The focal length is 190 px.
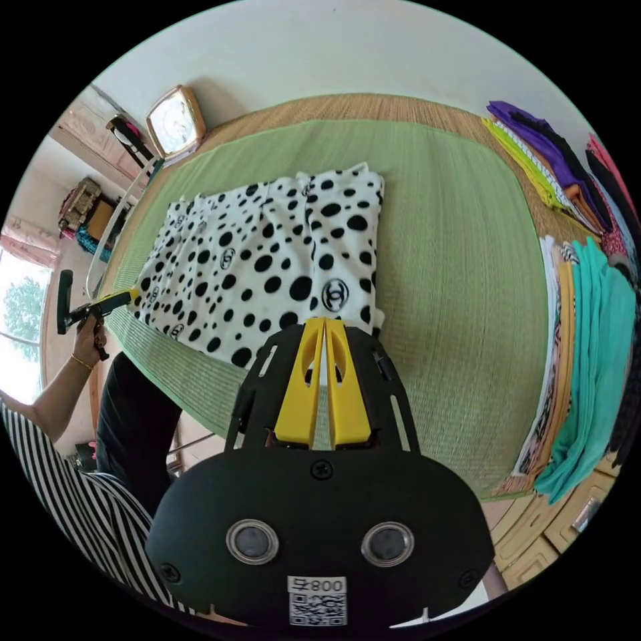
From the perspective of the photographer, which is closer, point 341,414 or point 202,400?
point 341,414

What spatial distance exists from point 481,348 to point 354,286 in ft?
0.595

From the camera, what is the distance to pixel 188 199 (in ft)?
1.286

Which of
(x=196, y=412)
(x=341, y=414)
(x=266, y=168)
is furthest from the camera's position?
(x=266, y=168)

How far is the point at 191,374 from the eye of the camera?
26.7cm

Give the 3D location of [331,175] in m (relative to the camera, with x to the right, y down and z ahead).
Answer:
(0.016, -0.245, 0.252)

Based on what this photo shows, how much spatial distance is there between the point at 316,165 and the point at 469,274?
0.340m

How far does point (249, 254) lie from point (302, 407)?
0.275 metres

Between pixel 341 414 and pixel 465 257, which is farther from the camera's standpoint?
pixel 465 257

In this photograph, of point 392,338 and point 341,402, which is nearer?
point 341,402

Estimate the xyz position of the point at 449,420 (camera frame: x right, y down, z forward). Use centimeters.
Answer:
(15.3, 11.4, 17.6)

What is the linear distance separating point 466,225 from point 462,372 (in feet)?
0.720

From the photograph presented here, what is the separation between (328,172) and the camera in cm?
25.5

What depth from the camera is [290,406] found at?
0.223 feet

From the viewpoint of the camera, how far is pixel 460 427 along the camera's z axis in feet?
0.561

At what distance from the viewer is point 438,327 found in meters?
0.202

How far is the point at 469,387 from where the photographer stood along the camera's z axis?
0.179 metres

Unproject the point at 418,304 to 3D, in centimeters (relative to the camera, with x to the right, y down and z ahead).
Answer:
(11.9, -2.5, 21.2)

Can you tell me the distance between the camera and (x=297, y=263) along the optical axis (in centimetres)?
24.9

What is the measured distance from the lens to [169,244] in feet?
1.117

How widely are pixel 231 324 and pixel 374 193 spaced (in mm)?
291

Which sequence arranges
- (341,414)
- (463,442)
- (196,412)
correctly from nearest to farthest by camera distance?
(341,414) < (463,442) < (196,412)

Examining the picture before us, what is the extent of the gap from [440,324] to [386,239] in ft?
0.443
